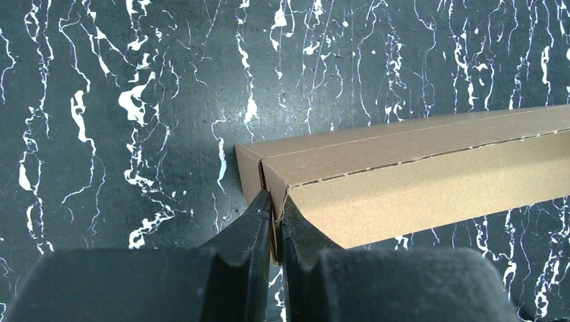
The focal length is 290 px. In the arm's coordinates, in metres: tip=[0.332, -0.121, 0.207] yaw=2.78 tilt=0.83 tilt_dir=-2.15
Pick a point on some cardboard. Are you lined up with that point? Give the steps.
Cardboard: pixel (382, 181)
Going straight down, the gripper lands at: (240, 168)
Error right in the picture ~ 0.059 m
Error up in the picture ~ 0.007 m (measured parallel to the ground, though from here the point appears below the landing spot)
Picture right, in the arm's axes = (cos(yaw), sin(yaw)) = (cos(2.78), sin(2.78)) = (-0.935, 0.354)
Picture up, in the arm's axes = (-sin(yaw), cos(yaw)) = (-0.354, -0.935)
Move = error right * picture right + error up * picture up = 0.059 * (-0.935, 0.354) + 0.007 * (-0.354, -0.935) = (-0.058, 0.014) m
Goal = tip + move = (0.332, -0.121) + (-0.058, 0.014) = (0.274, -0.107) m
Length of the move = sqrt((-0.058)**2 + 0.014**2) = 0.060 m
Lined up (within 0.02 m)? 0.060 >= 0.02, so no
